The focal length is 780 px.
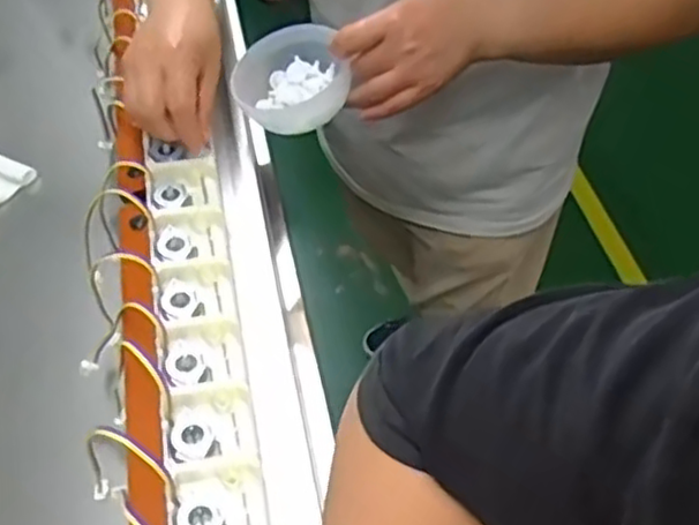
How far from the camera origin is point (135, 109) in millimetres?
577

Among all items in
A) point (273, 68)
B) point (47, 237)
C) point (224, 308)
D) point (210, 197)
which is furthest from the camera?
point (47, 237)

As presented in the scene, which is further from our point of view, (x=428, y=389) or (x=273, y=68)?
(x=273, y=68)

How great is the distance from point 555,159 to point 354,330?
0.854 meters

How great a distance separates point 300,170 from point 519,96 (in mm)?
991

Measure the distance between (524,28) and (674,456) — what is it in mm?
466

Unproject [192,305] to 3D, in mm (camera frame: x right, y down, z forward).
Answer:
(-103, 28, 511)

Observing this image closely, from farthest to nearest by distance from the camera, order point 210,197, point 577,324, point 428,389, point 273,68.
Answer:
point 273,68 → point 210,197 → point 428,389 → point 577,324

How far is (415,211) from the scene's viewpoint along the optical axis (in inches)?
35.62

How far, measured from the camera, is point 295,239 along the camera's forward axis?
66.74 inches

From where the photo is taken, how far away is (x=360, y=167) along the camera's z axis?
35.55 inches

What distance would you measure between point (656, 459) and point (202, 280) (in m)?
0.376

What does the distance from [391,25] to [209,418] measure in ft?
1.008

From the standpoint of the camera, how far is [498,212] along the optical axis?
0.881m

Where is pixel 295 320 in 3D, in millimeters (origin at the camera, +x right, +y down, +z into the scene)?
(-47, 50, 680)

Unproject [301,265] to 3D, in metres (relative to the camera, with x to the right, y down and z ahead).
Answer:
(-0.101, 0.007, 1.652)

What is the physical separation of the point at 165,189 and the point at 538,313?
373mm

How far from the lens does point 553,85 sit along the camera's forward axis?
754 mm

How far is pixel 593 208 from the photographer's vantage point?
174.0 cm

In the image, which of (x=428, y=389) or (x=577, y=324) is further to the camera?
(x=428, y=389)

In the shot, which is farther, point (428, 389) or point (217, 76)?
point (217, 76)

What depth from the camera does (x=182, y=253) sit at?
0.543 m

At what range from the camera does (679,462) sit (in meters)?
0.197
